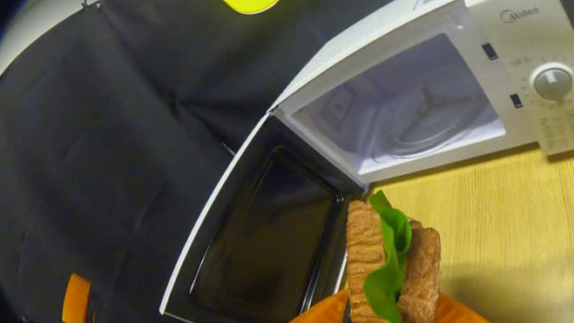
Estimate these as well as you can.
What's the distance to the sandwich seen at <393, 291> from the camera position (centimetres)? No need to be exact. The sandwich seen at <393, 291> sits about 10 cm away.
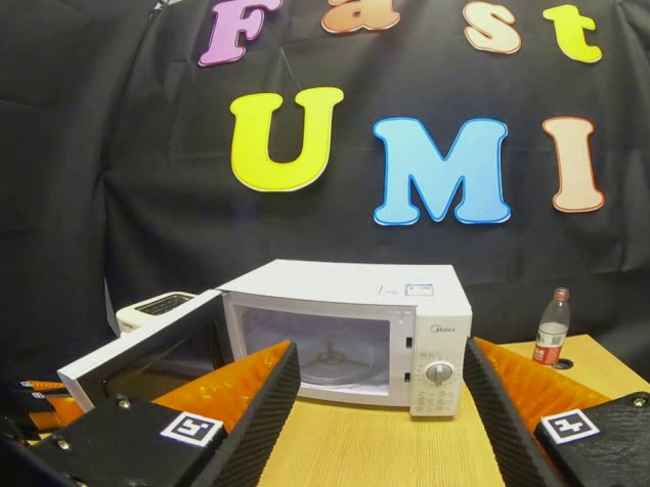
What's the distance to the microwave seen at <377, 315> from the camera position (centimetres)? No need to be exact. The microwave seen at <377, 315> sits about 48 cm away.
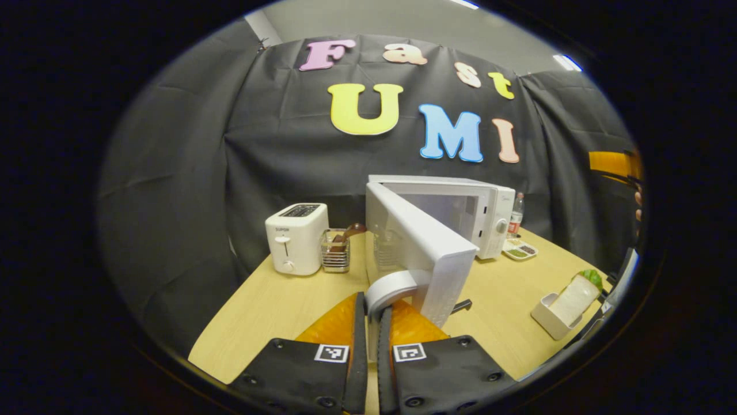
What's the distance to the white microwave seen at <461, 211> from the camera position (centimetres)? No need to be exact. The white microwave seen at <461, 211> sits about 56 cm away.
